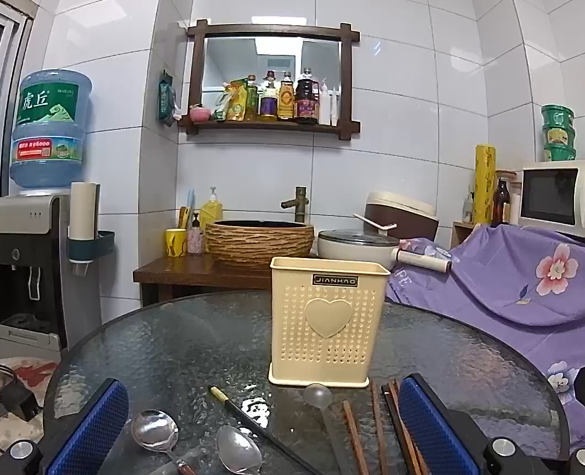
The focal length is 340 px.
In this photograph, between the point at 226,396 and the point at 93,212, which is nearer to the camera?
the point at 226,396

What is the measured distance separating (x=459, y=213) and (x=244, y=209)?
3.325ft

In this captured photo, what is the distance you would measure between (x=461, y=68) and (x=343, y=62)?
2.093ft

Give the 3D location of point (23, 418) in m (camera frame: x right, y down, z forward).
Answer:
(-0.417, 0.268, 0.341)

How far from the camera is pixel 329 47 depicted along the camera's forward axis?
1.391 meters

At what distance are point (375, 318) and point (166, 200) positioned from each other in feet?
3.722

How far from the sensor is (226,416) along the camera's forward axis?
1.059ft

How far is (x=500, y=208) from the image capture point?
115.5 centimetres

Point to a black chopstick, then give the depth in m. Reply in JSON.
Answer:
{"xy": [279, 445], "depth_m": 0.279}

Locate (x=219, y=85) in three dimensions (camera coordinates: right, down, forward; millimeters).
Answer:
(-312, -698, 1400)

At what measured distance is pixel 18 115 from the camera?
2.448 ft

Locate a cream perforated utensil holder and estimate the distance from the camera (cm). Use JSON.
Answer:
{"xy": [328, 322], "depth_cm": 39.0}

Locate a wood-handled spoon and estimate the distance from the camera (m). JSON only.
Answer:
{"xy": [188, 467], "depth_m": 0.227}

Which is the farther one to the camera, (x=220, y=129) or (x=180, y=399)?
(x=220, y=129)

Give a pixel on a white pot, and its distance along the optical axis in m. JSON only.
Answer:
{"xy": [358, 245], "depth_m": 1.031}

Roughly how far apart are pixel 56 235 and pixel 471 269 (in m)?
1.280

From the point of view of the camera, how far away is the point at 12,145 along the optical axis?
763 millimetres

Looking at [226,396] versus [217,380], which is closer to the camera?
[226,396]

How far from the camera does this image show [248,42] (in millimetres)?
1373

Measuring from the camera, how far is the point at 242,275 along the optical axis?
1.026 m

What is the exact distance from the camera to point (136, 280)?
0.998 m

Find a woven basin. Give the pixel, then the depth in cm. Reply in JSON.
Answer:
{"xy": [260, 239], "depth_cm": 103.0}

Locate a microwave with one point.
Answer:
[567, 198]
